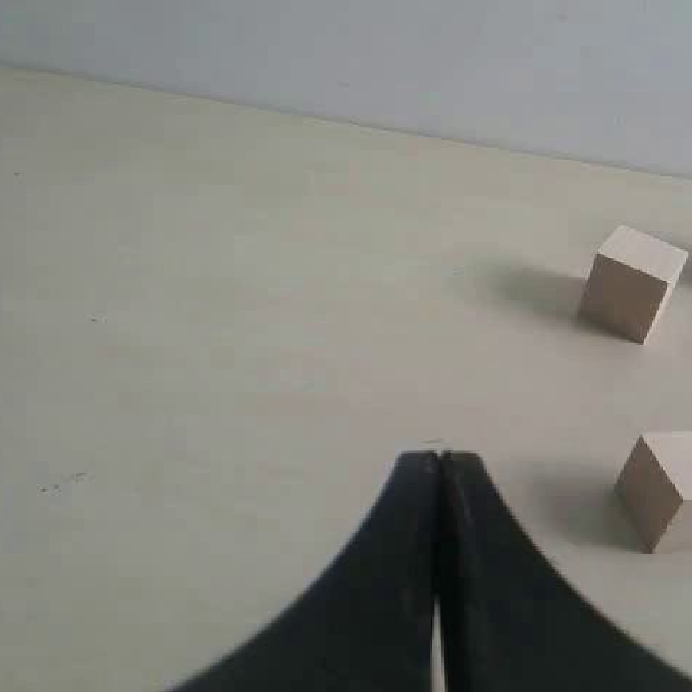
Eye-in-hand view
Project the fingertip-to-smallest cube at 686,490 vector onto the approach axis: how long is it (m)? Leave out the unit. 0.161
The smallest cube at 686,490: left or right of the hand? right
